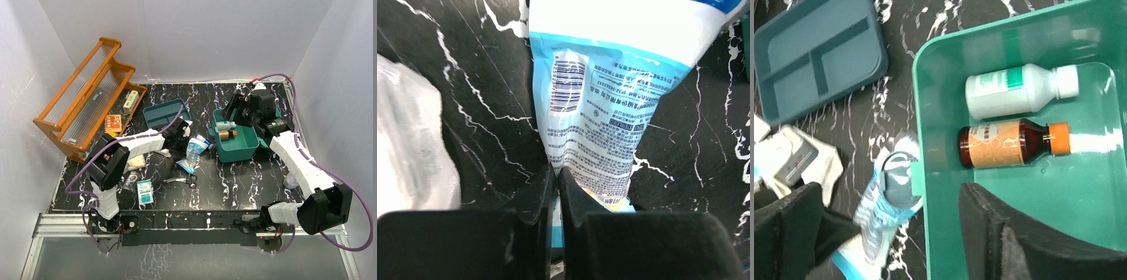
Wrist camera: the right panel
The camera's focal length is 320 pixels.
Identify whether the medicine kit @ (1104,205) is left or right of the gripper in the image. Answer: Right
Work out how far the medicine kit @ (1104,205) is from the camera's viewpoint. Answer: 295 mm
